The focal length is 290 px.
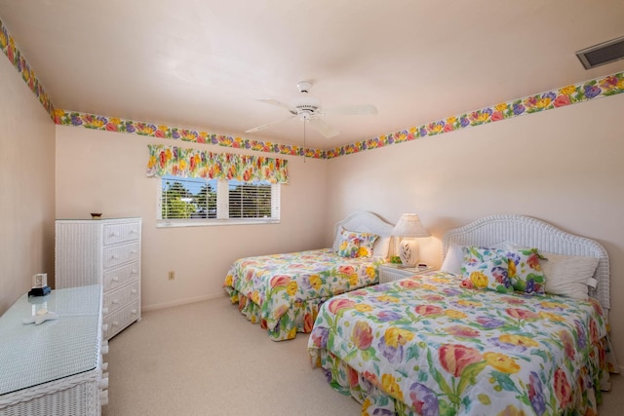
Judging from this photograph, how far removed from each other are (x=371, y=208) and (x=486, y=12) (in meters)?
3.12

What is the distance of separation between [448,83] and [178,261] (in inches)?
150

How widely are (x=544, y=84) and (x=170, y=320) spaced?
4.56 metres

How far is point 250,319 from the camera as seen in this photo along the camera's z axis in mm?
3420

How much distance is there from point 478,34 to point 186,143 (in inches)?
139

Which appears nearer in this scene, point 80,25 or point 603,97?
point 80,25

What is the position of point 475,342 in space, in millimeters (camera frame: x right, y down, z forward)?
(899, 741, 1583)

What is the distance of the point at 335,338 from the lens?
2.14 metres

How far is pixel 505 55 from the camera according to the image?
206cm

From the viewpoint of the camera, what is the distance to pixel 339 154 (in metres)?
5.12

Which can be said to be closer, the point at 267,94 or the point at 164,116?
the point at 267,94

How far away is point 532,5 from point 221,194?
386cm

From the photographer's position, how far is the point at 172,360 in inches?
100

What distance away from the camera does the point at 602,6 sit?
1.57 m

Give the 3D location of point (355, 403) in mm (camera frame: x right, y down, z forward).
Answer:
(307, 1386, 2033)

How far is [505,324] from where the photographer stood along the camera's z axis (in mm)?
1825

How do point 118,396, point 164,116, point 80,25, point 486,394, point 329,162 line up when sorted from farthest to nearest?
1. point 329,162
2. point 164,116
3. point 118,396
4. point 80,25
5. point 486,394

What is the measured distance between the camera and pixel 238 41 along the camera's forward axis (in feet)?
6.13

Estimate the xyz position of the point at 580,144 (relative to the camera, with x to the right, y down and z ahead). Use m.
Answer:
(2.42, -0.57, 2.59)

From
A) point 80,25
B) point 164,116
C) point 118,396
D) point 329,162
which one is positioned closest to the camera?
point 80,25

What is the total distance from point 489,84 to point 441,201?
4.82 ft

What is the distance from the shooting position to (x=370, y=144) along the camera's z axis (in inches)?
179

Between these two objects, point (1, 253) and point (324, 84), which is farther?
point (324, 84)
